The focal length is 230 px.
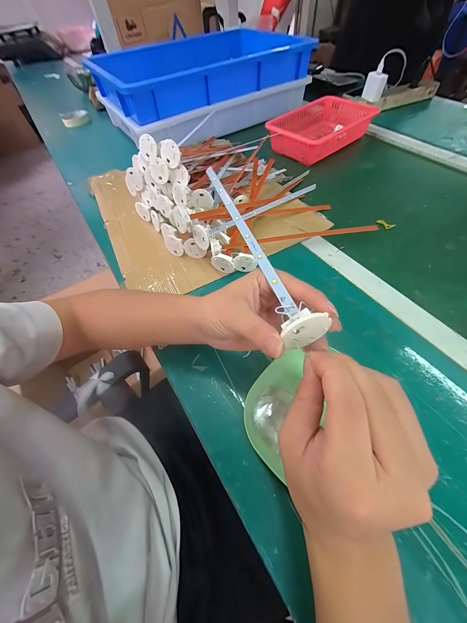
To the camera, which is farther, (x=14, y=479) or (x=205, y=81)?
(x=205, y=81)

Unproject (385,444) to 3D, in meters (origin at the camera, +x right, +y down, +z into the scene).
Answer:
(0.075, 0.066, 0.116)

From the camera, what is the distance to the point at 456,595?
0.187 m

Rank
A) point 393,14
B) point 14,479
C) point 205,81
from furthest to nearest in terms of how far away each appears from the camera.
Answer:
1. point 393,14
2. point 205,81
3. point 14,479

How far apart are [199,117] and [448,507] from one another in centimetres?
83.3

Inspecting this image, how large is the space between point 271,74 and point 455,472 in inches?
35.70

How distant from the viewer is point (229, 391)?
0.290 meters

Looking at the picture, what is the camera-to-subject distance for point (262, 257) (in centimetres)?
21.3

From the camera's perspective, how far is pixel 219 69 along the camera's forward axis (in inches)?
21.99

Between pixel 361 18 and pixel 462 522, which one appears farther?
pixel 361 18

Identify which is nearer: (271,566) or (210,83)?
(271,566)

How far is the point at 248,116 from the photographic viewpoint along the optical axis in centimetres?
67.3

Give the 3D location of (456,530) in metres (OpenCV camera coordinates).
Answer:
(0.197, 0.194, 0.207)

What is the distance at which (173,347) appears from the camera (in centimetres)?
32.7

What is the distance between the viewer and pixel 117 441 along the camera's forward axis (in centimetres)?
38.0

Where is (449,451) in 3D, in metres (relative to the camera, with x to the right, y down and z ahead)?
(0.219, 0.142, 0.238)

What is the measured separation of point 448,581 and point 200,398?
0.863 ft

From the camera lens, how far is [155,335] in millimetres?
268

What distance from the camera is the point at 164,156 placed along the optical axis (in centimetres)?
39.4

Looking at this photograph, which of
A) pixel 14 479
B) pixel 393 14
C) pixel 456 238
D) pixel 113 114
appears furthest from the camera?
pixel 393 14

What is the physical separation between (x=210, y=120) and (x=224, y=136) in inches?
3.14

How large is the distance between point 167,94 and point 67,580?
815 mm

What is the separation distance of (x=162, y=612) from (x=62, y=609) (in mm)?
157
